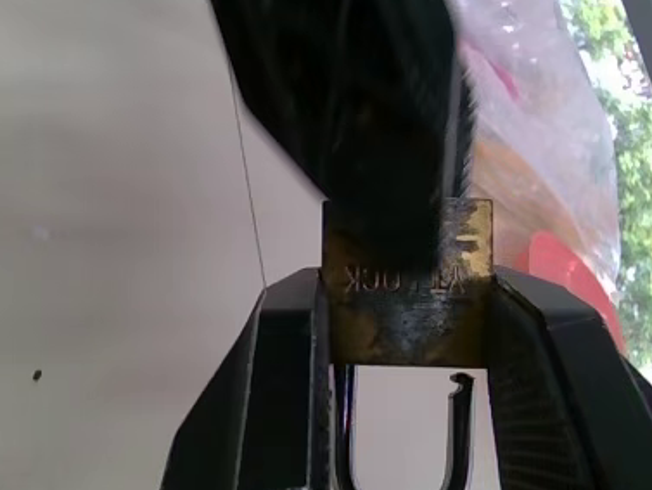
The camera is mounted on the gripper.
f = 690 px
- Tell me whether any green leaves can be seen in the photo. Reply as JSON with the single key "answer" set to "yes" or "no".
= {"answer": "yes"}
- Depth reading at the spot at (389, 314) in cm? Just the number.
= 9.6
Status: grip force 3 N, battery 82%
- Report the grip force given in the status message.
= 3 N
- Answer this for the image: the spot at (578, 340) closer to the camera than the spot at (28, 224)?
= yes
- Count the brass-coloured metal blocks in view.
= one
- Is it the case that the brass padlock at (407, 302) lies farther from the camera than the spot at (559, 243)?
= no
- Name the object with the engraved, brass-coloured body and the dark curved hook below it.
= a padlock
